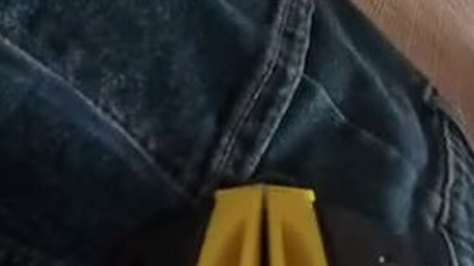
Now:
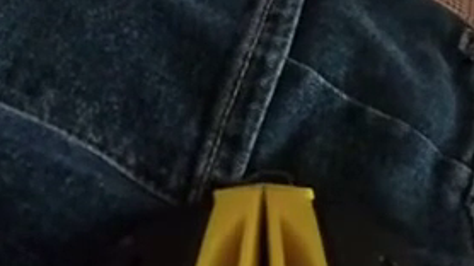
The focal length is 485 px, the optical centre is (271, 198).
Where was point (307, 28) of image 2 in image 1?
[317, 50]
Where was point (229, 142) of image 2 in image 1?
[243, 142]
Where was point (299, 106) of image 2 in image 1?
[308, 118]
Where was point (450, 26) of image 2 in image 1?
[416, 76]
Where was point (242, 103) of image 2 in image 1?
[262, 107]
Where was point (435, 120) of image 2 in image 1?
[414, 151]
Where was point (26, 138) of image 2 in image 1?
[56, 99]
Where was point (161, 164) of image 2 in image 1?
[177, 154]
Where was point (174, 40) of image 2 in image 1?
[203, 34]
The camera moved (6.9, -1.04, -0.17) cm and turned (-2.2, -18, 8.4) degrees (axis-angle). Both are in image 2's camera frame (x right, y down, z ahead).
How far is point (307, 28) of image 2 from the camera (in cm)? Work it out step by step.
In image 1: (317, 50)
Lens distortion: too large to triangulate
Estimated depth ≈ 23.1 cm
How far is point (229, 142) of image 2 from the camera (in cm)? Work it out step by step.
In image 1: (243, 142)
Lens distortion: small
Without the rotation = (243, 142) rotated by (2.2, 18, -8.4) degrees = (388, 114)
Parallax in x = 388 − 229 = 159 px
Pixels from centre = 388 − 271 = 117 px
Depth = (focal length × move right − pixels from centre × move ahead) ÷ parallax = (485 × 6.9 − 117 × (-0.17)) ÷ 159 = (3346.5 − (-19.89)) ÷ 159 = 3366.39 ÷ 159 = 21.2 cm
